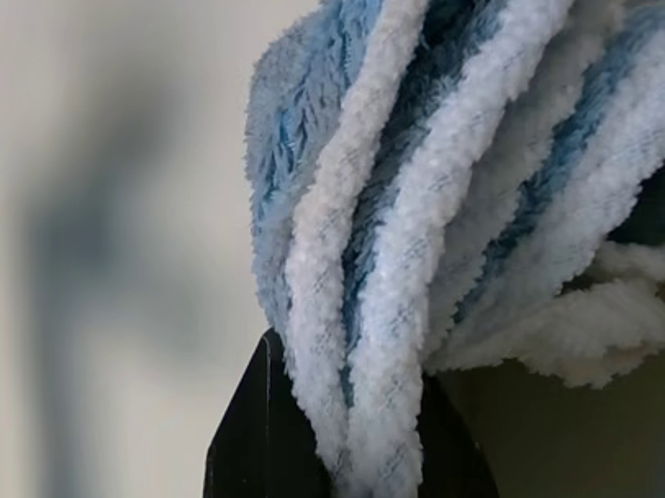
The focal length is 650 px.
### Guess how far the point at (x=382, y=171) is from the lens. Use a full sentence.
In this image, the depth of the point at (x=382, y=171) is roughly 8.9 cm.

### Find the depth of the point at (x=492, y=310). Use a full sentence.
The z-distance from the camera to the point at (x=492, y=310) is 10.0 cm.

### Quick one: depth of the point at (x=556, y=274)? Use a full sentence.
Seen from the camera, the point at (x=556, y=274) lies at a depth of 9.8 cm.

### please estimate depth for the point at (x=624, y=72)
Use a full sentence.
The depth of the point at (x=624, y=72) is 9.1 cm.

### What's the camera's distance to the point at (x=277, y=425)? Use a full sentence.
Along the camera's viewing axis, the point at (x=277, y=425) is 8.6 cm out.

### Could you check if the point at (x=544, y=82) is closer to the camera than 3.7 cm?
no

### distance from camera to the point at (x=524, y=125)? Use a full sentence.
The camera is separated from the point at (x=524, y=125) by 9.2 cm.

